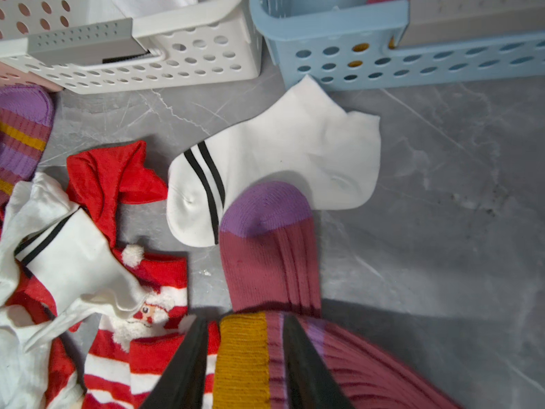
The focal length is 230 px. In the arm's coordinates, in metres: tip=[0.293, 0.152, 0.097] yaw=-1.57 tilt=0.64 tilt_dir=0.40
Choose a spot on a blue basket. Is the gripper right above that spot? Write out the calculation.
Blue basket: pixel (328, 35)
Where the gripper would land: (269, 284)
Offset right in the picture ≈ 0.038 m
Offset up in the picture ≈ 0.115 m
Picture right, in the arm's axes = (cos(yaw), sin(yaw)) = (cos(-1.57), sin(-1.57)) = (0.001, -1.000)
Picture up, in the arm's axes = (-sin(yaw), cos(yaw)) = (1.000, 0.001)
Move = offset right * picture right + offset up * picture up = 0.038 * (0.001, -1.000) + 0.115 * (1.000, 0.001) = (0.115, -0.038) m
New position = tip + move = (0.293, 0.152) + (0.115, -0.038) = (0.408, 0.114) m
Distance to move = sqrt(0.115^2 + (-0.038)^2) = 0.121 m
Lined up (within 0.02 m)? 0.121 >= 0.02, so no
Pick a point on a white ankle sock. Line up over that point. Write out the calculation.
White ankle sock: pixel (307, 144)
Where the gripper would land: (269, 284)
Offset right in the picture ≈ 0.029 m
Offset up in the picture ≈ 0.097 m
Picture right, in the arm's axes = (cos(yaw), sin(yaw)) = (cos(-1.57), sin(-1.57)) = (0.001, -1.000)
Picture up, in the arm's axes = (-sin(yaw), cos(yaw)) = (1.000, 0.001)
Move = offset right * picture right + offset up * picture up = 0.029 * (0.001, -1.000) + 0.097 * (1.000, 0.001) = (0.097, -0.029) m
New position = tip + move = (0.293, 0.152) + (0.097, -0.029) = (0.390, 0.123) m
Distance to move = sqrt(0.097^2 + (-0.029)^2) = 0.101 m
Lined up before moving (within 0.02 m)? 0.101 >= 0.02, so no
